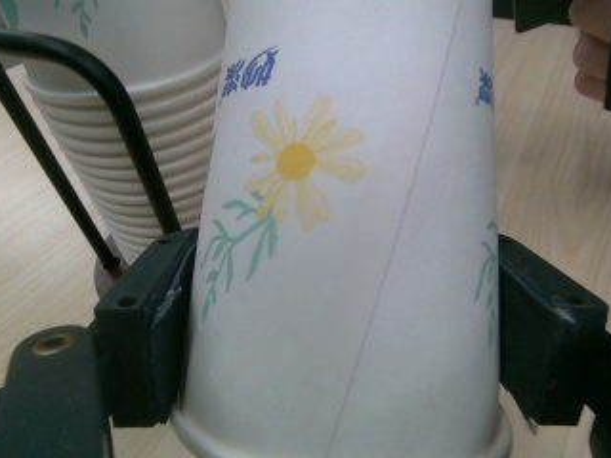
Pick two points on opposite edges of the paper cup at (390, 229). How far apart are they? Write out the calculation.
True span ≈ 4.6 cm
Edges: (201, 229), (495, 229)
Span in pixels = 495 − 201 = 294 px
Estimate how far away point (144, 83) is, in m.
0.12
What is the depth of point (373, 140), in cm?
5.6
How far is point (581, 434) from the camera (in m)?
0.15
